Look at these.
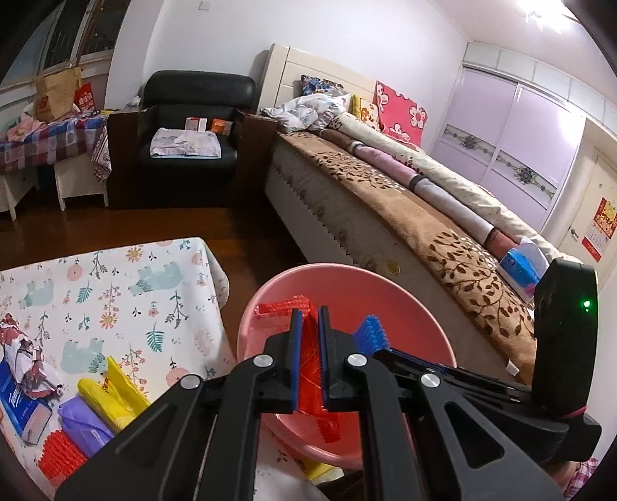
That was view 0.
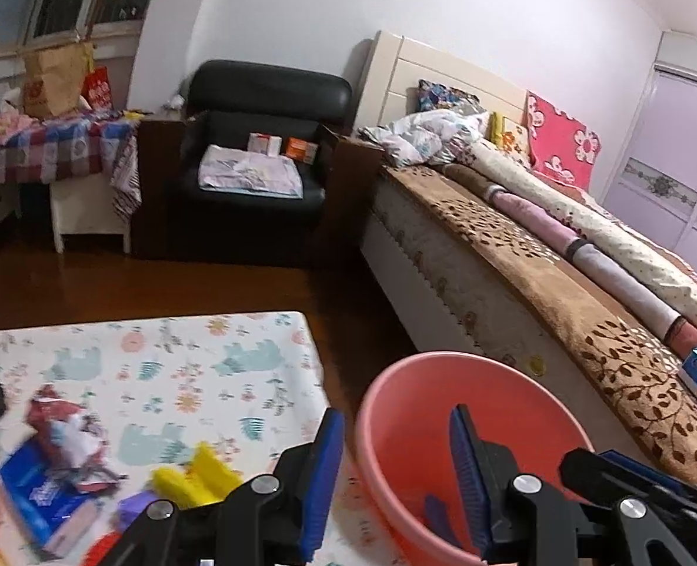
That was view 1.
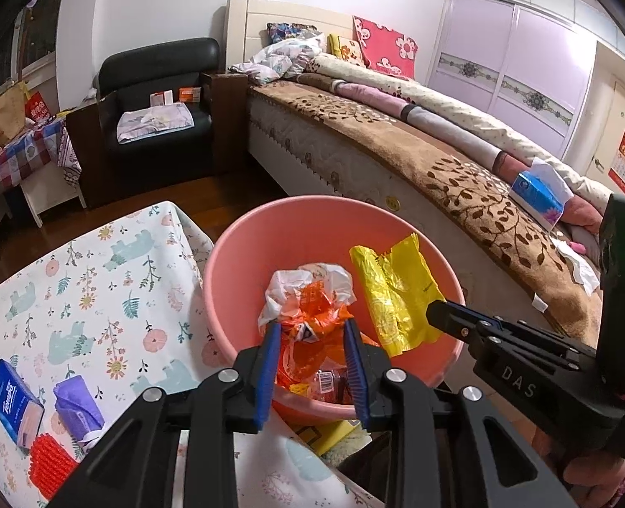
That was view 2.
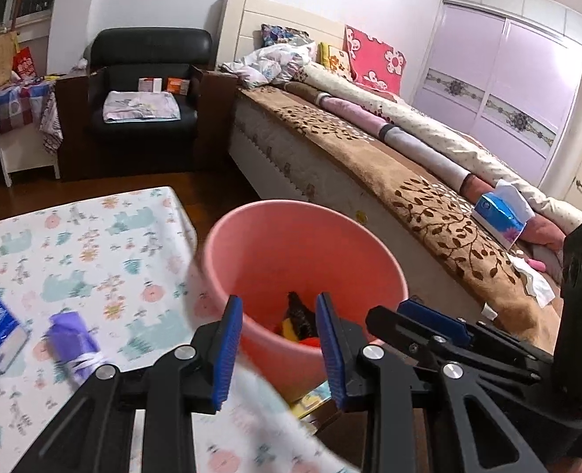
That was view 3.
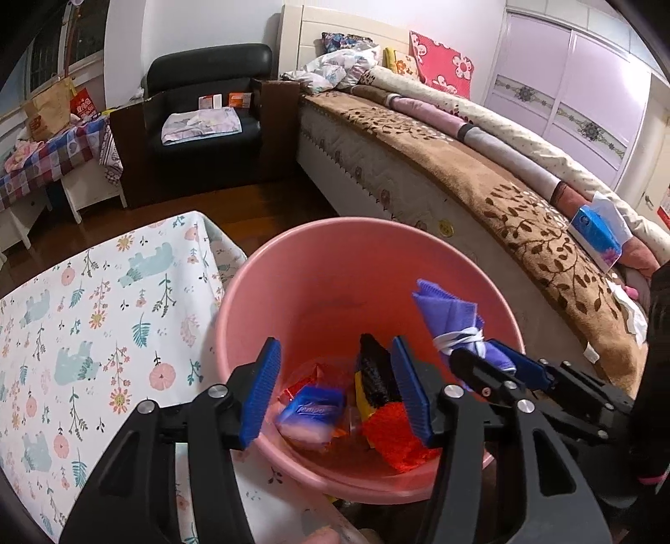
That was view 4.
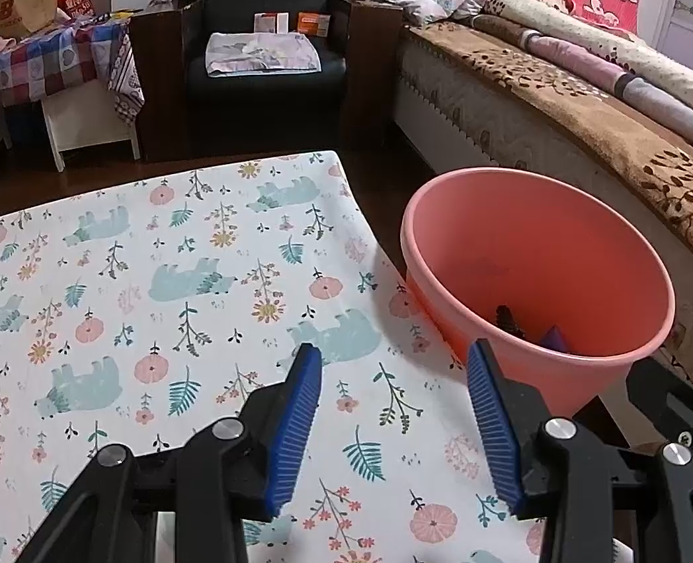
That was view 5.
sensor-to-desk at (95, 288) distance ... 26.4 cm
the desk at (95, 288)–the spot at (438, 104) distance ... 105.2 cm
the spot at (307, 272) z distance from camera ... 29.1 cm
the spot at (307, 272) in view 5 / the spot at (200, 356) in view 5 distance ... 9.9 cm
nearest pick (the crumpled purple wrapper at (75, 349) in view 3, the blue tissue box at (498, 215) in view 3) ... the crumpled purple wrapper
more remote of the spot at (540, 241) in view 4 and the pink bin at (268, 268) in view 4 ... the spot at (540, 241) in view 4
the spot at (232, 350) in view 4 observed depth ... 13.6 cm
